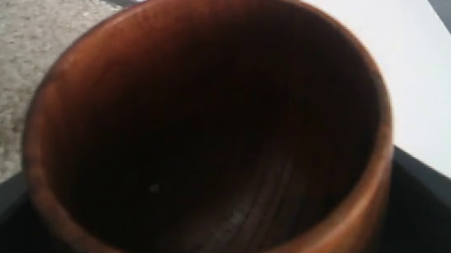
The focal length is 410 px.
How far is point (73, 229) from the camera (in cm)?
6.6
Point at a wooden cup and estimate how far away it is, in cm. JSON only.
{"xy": [208, 141], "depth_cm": 13.2}
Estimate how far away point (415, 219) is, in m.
0.085
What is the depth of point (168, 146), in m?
0.130
